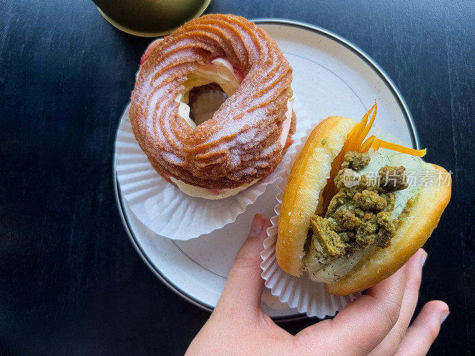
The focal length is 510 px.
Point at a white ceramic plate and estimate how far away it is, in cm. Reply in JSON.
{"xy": [320, 99], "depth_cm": 33.7}
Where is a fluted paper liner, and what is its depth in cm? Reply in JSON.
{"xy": [172, 199], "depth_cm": 33.0}
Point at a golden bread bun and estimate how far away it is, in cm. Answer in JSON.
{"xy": [311, 198], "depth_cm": 25.2}
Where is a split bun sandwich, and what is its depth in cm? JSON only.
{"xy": [357, 206], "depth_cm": 25.0}
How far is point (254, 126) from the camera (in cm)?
27.5
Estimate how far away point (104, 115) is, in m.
0.36
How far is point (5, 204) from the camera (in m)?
0.36
